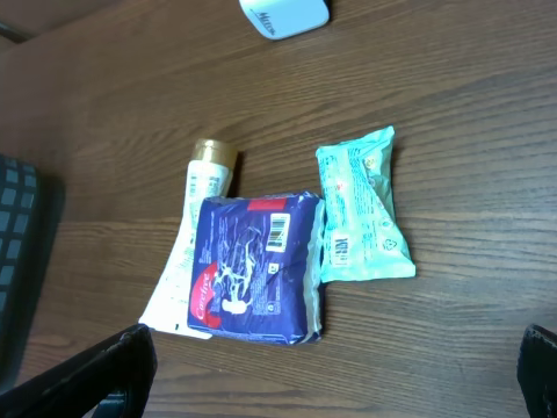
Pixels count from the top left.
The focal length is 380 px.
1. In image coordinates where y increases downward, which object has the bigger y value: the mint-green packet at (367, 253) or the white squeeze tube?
the mint-green packet
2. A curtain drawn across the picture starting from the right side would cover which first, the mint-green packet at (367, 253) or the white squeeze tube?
the mint-green packet
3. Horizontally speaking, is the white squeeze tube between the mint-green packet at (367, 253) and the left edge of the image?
yes
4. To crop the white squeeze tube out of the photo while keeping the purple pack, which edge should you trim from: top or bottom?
top
